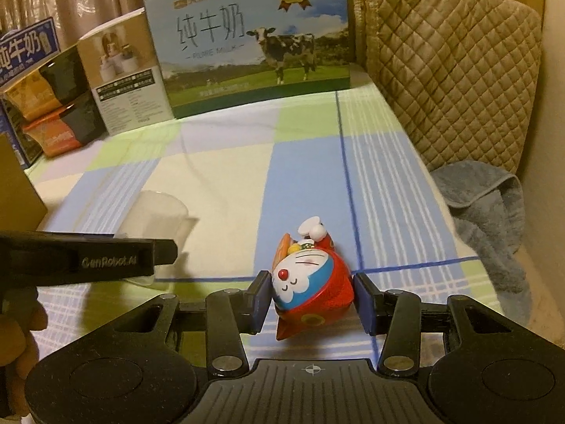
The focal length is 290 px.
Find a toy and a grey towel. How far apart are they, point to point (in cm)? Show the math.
Toy: at (312, 281), depth ≈ 12.3 cm
Grey towel: at (481, 194), depth ≈ 52.7 cm
Difference across the image ≈ 34.8 cm
Depth difference = 52.7 − 12.3 = 40.4 cm
Distance = √(difference across the image² + depth difference²) = √(34.8² + 40.4²) = 53.3 cm
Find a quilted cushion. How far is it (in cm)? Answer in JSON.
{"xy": [451, 53], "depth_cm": 44.4}
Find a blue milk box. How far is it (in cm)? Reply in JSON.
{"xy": [253, 33], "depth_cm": 33.6}
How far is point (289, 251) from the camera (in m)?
0.145
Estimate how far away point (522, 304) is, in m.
0.428
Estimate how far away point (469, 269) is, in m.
0.186
